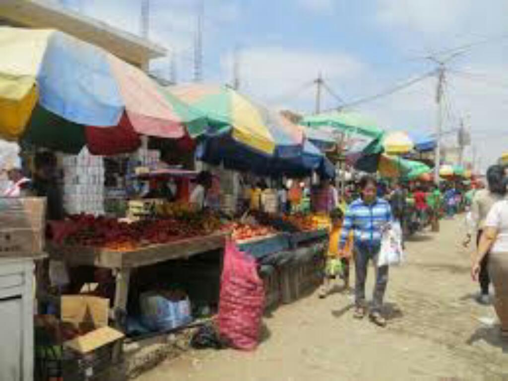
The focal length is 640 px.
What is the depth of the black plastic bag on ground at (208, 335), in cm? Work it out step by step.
Endpoints: (190, 343), (225, 343)
True size: about 38.9 cm
Size in pixels = 225 - 190 = 35 px
Depth = focal length * true size / size in pixels = 640 * 38.9 / 35 = 711.3 cm
